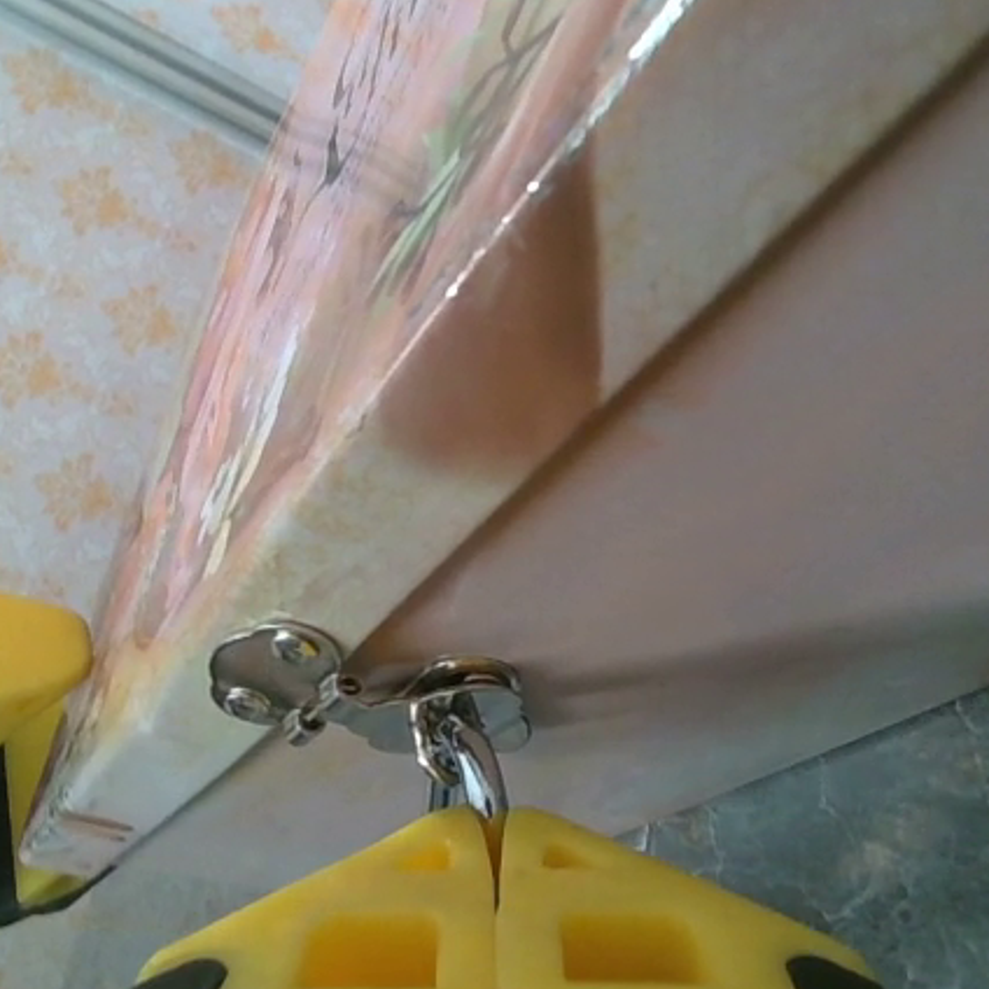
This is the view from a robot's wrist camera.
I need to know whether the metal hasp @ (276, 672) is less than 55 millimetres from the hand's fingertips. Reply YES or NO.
YES
